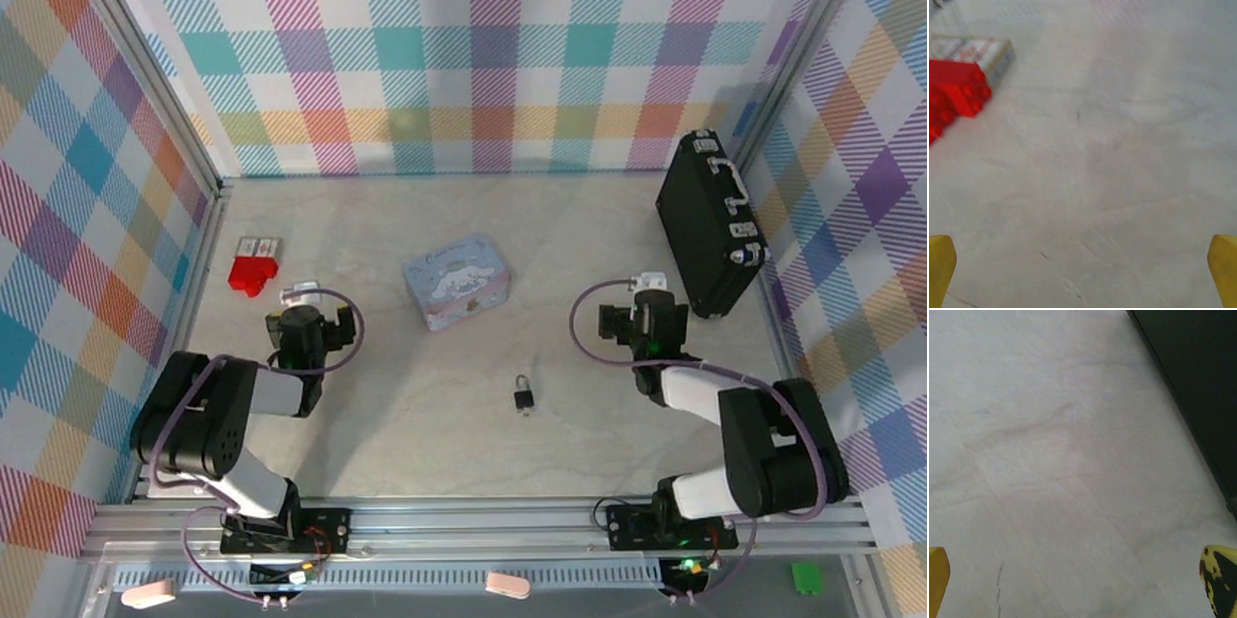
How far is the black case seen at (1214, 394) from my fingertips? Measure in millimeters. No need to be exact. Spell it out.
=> One hundred fifty-one millimetres
